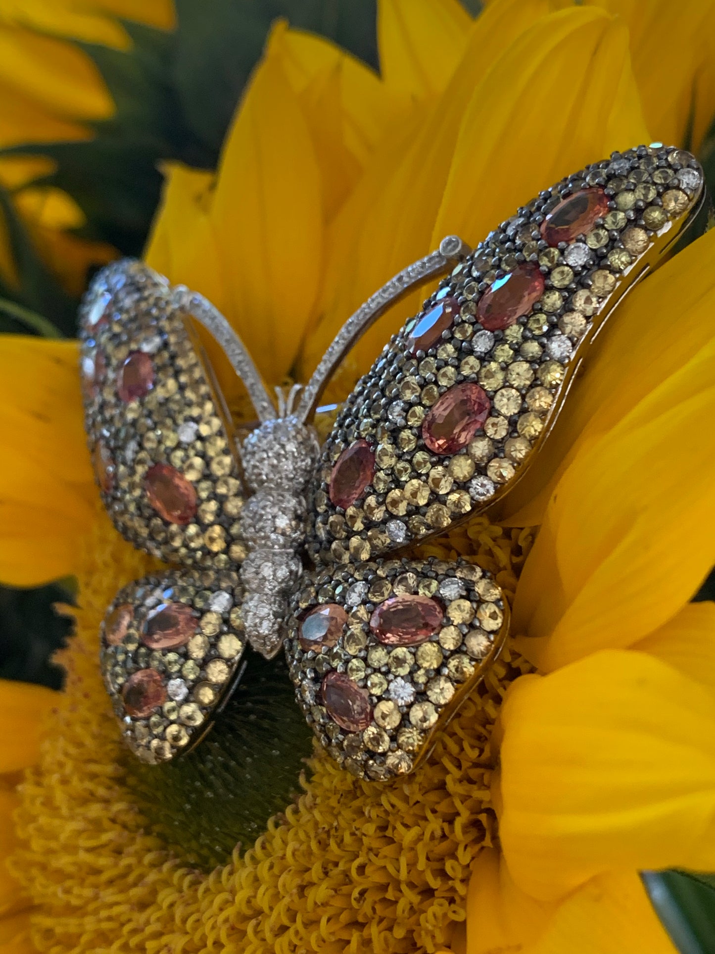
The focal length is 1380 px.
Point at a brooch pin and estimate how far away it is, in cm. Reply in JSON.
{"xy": [357, 487], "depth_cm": 10.6}
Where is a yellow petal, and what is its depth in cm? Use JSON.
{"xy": [545, 113], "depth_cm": 10.9}
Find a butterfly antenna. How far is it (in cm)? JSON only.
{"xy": [375, 312], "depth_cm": 11.6}
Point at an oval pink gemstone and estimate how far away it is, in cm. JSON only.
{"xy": [455, 418], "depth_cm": 10.1}
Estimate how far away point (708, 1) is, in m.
0.113
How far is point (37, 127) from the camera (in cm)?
15.9
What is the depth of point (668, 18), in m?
0.115
